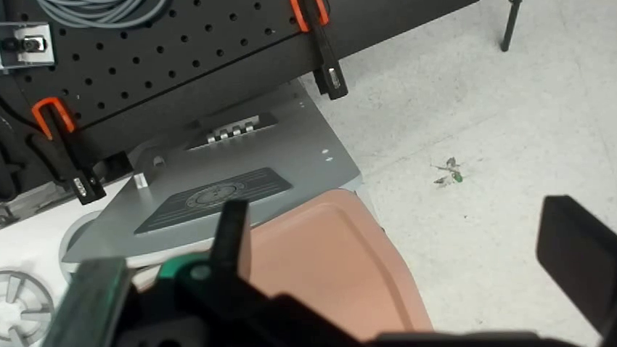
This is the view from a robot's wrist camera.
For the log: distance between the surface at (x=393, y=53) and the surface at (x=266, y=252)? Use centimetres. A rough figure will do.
95
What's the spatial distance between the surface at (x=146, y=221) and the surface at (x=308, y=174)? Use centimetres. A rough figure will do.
14
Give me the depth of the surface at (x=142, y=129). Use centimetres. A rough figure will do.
53
